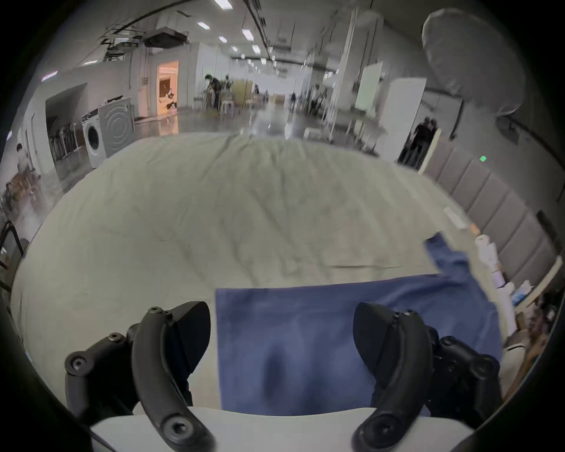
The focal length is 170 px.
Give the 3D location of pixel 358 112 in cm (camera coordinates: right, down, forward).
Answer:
(144.1, -218.4, 251.7)

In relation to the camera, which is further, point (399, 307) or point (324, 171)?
point (324, 171)

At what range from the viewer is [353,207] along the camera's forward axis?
0.40m

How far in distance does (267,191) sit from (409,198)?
562 mm

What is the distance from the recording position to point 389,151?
2.46m

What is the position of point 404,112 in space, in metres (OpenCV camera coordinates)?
(2.103, -1.982, 1.940)

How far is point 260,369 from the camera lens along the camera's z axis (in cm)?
13.4

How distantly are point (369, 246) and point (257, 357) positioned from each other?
0.28m

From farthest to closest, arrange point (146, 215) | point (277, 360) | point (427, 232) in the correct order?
point (427, 232)
point (146, 215)
point (277, 360)

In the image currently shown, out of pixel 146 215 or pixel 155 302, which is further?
pixel 146 215

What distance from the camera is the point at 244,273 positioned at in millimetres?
221

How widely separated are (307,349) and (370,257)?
202 millimetres

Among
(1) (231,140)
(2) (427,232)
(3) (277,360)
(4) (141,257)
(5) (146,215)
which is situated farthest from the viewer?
(1) (231,140)

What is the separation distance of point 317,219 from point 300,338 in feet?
0.74

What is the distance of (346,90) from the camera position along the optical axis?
407.5 centimetres

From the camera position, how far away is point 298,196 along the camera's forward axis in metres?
0.38

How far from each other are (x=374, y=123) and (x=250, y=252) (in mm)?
3635

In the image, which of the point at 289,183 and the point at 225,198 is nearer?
the point at 225,198

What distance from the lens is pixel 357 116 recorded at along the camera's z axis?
257.3cm

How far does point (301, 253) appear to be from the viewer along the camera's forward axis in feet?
0.86

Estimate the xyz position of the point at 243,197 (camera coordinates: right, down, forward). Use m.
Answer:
(-0.084, -0.061, 0.344)

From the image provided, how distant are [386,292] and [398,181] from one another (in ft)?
2.13

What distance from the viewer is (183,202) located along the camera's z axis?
1.004ft
